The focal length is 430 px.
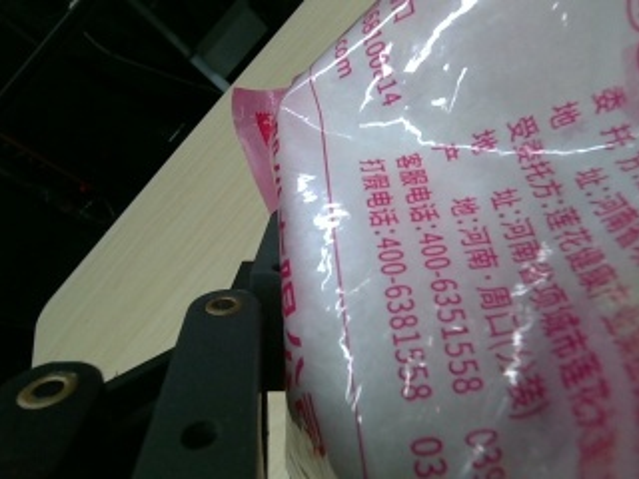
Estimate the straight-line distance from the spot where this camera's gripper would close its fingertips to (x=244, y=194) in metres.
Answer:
0.242

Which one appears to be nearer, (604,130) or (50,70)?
(604,130)

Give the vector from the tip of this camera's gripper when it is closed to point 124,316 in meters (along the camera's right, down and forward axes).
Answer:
(-0.176, 0.057, 0.252)

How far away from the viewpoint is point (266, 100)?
5.15 inches

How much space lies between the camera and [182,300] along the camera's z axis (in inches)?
12.59

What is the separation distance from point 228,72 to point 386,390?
5.624ft

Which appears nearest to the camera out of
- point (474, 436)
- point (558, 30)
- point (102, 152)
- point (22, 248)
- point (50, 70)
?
point (474, 436)

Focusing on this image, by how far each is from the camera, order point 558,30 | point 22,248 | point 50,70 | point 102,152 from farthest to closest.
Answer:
point 102,152
point 22,248
point 50,70
point 558,30

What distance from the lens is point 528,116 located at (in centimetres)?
8.6

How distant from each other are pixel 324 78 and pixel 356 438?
0.072 metres

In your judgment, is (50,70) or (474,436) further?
(50,70)

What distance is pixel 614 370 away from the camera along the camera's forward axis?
0.062 metres

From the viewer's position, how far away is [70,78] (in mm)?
1426

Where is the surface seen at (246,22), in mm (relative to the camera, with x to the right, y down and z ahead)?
(-254, -762, 1525)

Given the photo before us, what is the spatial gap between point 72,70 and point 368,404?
167.1cm

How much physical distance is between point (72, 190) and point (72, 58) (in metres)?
0.558

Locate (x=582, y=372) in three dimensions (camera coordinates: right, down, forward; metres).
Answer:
(0.040, 0.020, 0.063)

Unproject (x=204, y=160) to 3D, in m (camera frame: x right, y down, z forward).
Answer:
(-0.109, -0.075, 0.418)

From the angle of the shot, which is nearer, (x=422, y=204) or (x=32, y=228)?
(x=422, y=204)

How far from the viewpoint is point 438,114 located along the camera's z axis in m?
0.088

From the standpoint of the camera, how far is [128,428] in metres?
0.064

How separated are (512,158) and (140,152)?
1.736 metres

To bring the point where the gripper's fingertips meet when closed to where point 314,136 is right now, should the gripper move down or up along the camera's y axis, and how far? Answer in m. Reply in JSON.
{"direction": "up", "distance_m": 0.028}

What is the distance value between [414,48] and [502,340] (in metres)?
0.060

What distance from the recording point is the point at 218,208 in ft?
1.160

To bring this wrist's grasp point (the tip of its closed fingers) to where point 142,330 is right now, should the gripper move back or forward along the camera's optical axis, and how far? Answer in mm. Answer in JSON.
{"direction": "forward", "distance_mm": 222}

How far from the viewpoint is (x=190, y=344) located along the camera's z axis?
0.065 meters
